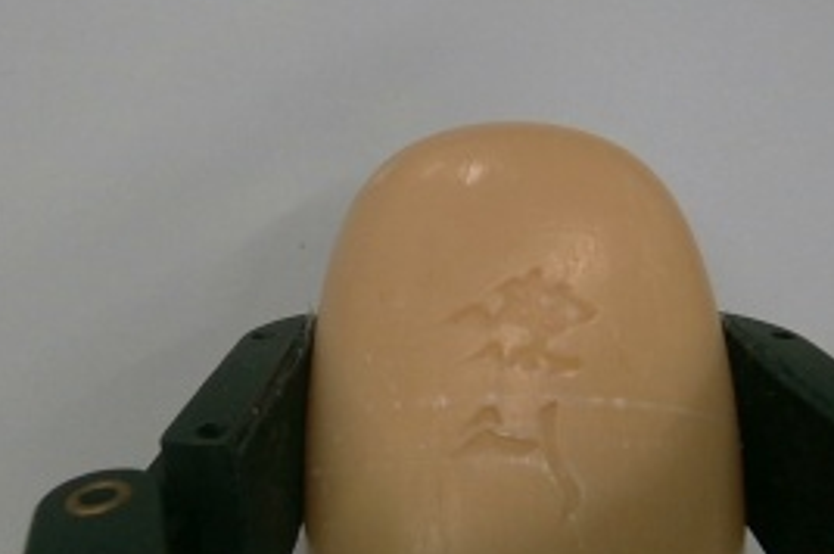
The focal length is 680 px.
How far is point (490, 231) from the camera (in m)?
0.084
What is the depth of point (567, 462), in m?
0.074
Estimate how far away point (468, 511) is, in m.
0.073
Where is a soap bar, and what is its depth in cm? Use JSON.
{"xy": [527, 511], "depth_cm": 7.2}
